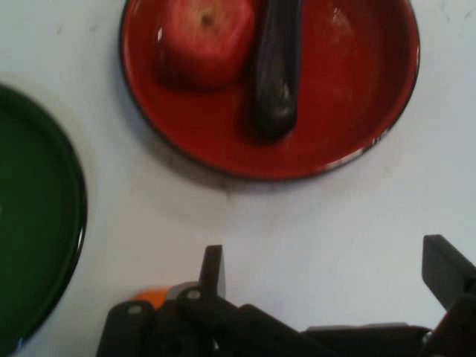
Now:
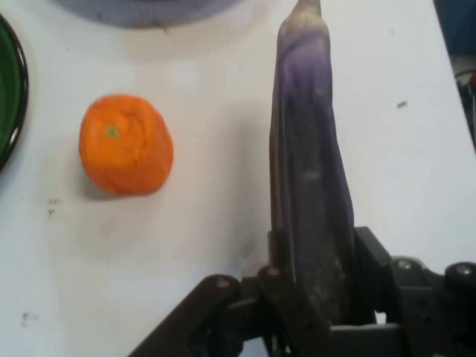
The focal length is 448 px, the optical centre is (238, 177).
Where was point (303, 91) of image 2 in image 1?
out of view
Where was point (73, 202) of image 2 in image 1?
out of view
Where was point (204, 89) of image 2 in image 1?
[248, 271]
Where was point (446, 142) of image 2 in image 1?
out of view
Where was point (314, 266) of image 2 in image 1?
out of view
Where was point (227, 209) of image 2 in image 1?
out of view
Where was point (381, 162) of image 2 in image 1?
out of view
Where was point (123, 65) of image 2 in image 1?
[179, 221]
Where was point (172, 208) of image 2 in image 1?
out of view
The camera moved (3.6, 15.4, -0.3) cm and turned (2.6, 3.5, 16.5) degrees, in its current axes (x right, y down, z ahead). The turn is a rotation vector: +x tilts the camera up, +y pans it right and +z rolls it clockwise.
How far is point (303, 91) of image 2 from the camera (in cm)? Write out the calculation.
In image 1: out of view, so can't triangulate
Depth by eye ≈ 18.2 cm
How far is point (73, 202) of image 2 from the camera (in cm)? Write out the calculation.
In image 1: out of view, so can't triangulate
Depth by eye ≈ 31.5 cm
